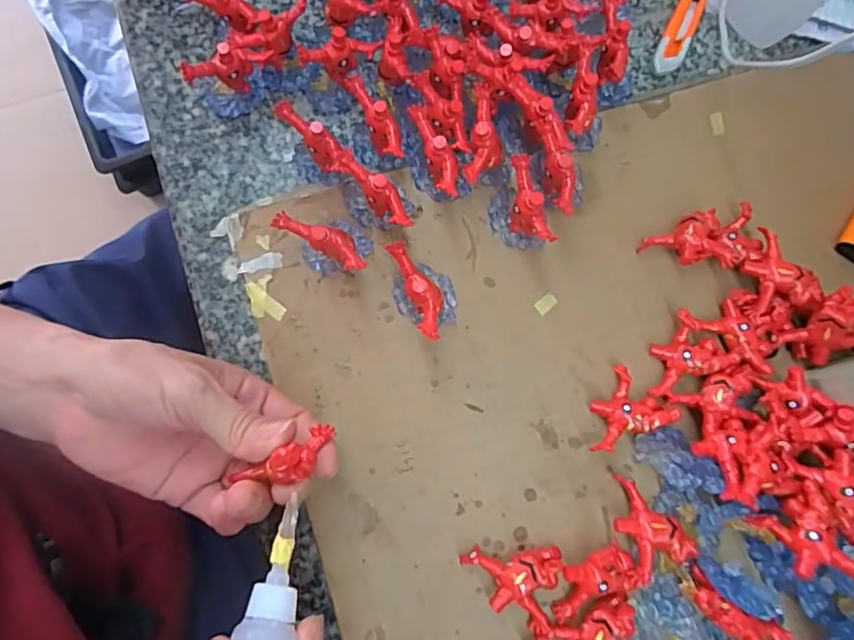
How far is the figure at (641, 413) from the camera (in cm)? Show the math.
Opposite edges: (591, 451), (680, 409)
True size ≈ 5.2 cm
Apparent size = sqrt((680 - 591)^2 + (451 - 409)^2) = 98 px
Focal length ≈ 570 px
Depth = focal length * true size / apparent size = 570 * 5.2 / 98 = 30.2 cm
